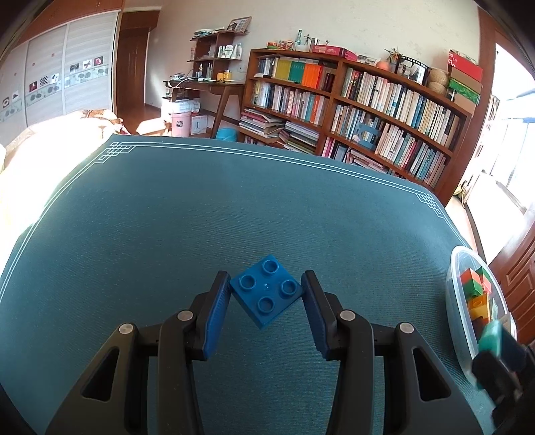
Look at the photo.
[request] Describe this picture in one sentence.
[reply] A black gripper holds a blue toy brick with four studs above a dark teal surface, with a tub of colourful blocks to the right and shelves full of books in the background.
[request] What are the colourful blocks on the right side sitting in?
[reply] A white tub
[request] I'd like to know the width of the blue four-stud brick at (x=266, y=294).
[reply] It's about 32 mm across.
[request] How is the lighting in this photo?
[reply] The room is lit by bright daylight, with some very bright, washed-out patches at the left and right edges.
